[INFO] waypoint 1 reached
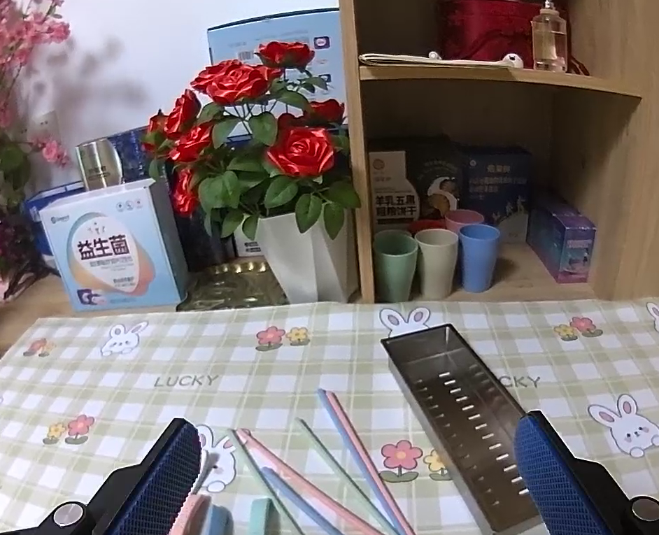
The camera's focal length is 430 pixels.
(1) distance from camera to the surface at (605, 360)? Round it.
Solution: About 49 cm.
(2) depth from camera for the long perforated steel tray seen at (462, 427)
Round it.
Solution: About 43 cm.
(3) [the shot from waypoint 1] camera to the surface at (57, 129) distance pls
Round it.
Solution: About 94 cm.
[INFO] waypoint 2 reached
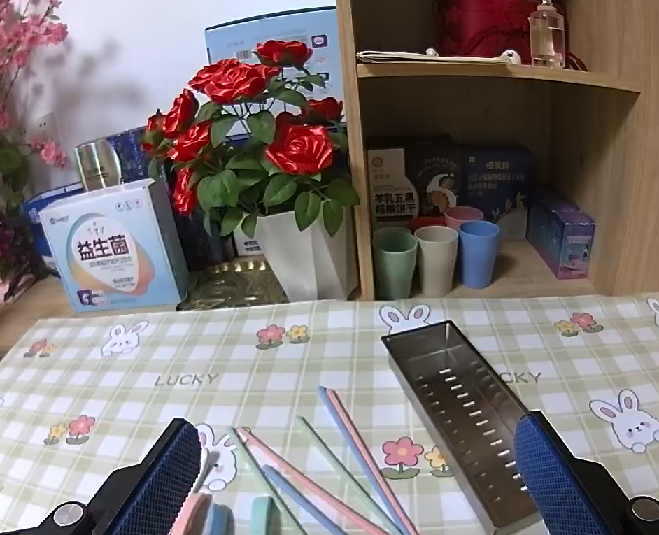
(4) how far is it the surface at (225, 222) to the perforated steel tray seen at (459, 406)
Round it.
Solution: About 41 cm.
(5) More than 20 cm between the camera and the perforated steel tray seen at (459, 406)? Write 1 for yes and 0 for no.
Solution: 1
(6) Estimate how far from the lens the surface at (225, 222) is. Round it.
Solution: About 62 cm.
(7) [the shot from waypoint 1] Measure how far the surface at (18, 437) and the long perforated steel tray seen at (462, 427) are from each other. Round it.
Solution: About 59 cm.
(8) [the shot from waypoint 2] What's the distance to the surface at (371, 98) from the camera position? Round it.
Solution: About 86 cm.
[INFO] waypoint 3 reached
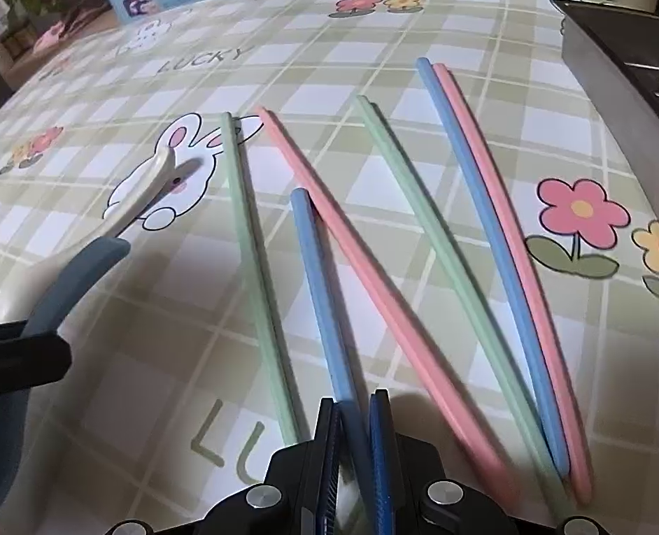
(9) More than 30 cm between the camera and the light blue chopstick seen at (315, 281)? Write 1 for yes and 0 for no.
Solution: 0
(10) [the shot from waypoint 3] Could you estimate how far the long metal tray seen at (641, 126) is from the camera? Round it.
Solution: About 14 cm.
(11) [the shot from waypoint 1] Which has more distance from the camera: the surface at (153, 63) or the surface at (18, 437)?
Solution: The surface at (153, 63).
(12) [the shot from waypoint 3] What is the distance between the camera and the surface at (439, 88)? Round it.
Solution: About 22 cm.
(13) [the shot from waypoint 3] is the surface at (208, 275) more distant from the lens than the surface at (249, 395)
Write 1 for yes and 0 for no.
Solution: 1
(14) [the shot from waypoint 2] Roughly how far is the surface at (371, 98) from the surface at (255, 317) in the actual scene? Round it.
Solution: About 52 cm.
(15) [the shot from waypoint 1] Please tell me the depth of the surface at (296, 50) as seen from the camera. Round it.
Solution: About 55 cm.
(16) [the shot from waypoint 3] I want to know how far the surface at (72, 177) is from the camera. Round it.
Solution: About 26 cm.
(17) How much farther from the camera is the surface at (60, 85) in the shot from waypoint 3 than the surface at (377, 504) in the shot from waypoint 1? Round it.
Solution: 7 cm.
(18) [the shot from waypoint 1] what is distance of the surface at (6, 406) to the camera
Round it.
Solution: About 51 cm.
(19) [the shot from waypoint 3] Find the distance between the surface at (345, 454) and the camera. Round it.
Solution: About 12 cm.
